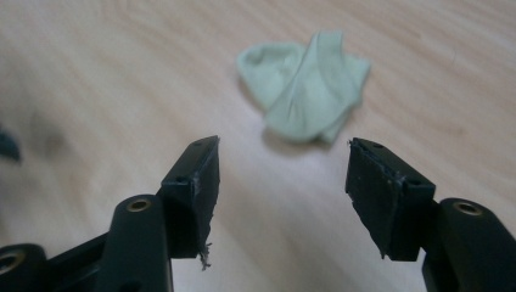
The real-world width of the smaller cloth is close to 9 cm.
